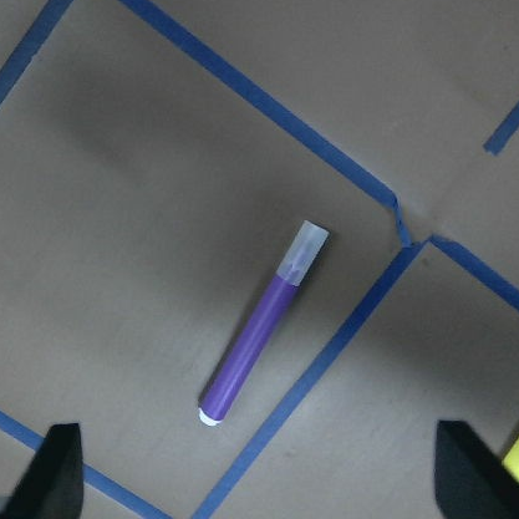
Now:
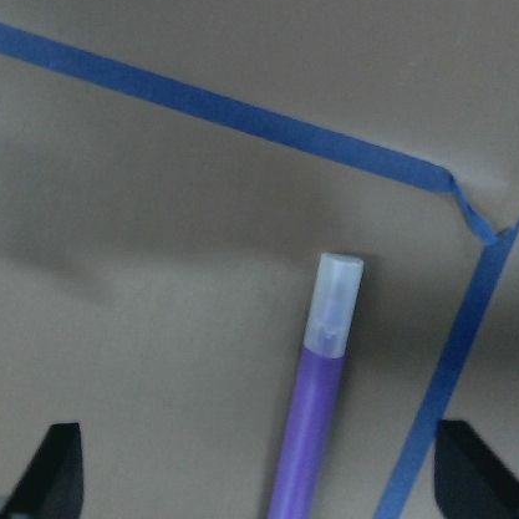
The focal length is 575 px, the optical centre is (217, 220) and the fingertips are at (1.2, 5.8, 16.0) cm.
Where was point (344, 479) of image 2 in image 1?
[274, 365]
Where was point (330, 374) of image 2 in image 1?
[287, 295]
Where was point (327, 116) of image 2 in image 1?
[336, 138]
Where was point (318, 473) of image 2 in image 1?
[258, 357]
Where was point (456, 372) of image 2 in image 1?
[359, 324]
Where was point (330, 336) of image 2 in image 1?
[295, 271]
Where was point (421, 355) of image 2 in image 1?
[342, 305]
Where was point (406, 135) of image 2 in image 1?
[378, 165]
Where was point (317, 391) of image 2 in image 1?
[276, 303]
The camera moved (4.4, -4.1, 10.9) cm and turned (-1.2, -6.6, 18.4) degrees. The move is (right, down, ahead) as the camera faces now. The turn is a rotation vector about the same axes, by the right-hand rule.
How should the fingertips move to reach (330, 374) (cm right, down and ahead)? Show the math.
Same point in image 1: (287, 295)
Lens distortion: small
With the camera's turn undone = (287, 295) rotated by (1.2, 6.6, -18.4) degrees = (373, 247)
Parallax in y = 247 − 374 = -127 px
Pixels from centre = 247 − 220 = 27 px
Depth = (focal length × move down − pixels from centre × move ahead) / parallax = (575 × (-4.1) − 27 × 10.9) / (-127) = (-2357.5 − 294.3) / (-127) = -2651.8 / (-127) = 20.9 cm
Right of the camera = (x − centre x) × depth / focal length = (330 − 217) × 20.9 / 575 = 4.1 cm
Down from the camera = (y − centre y) × depth / focal length = (374 − 220) × 20.9 / 575 = 5.6 cm
From the fingertips = (right, down, depth) − fingertips = (4.1, 5.6, 20.9) − (1.2, 5.8, 16.0) = (2.9, -0.2, 4.9) cm
Would closing now pinch that exact spot? no
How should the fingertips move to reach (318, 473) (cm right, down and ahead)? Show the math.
Same point in image 1: (258, 357)
Lens distortion: small
With the camera's turn undone = (258, 357) rotated by (1.2, 6.6, -18.4) degrees = (364, 316)
Parallax in y = 316 − 473 = -157 px
Pixels from centre = 316 − 220 = 96 px
Depth = (focal length × move down − pixels from centre × move ahead) / parallax = (575 × (-4.1) − 96 × 10.9) / (-157) = (-2357.5 − 1046.4) / (-157) = -3403.9 / (-157) = 21.7 cm
Right of the camera = (x − centre x) × depth / focal length = (318 − 217) × 21.7 / 575 = 3.8 cm
Down from the camera = (y − centre y) × depth / focal length = (473 − 220) × 21.7 / 575 = 9.5 cm
From the fingertips = (right, down, depth) − fingertips = (3.8, 9.5, 21.7) − (1.2, 5.8, 16.0) = (2.6, 3.7, 5.7) cm
Would closing now pinch that exact spot? no
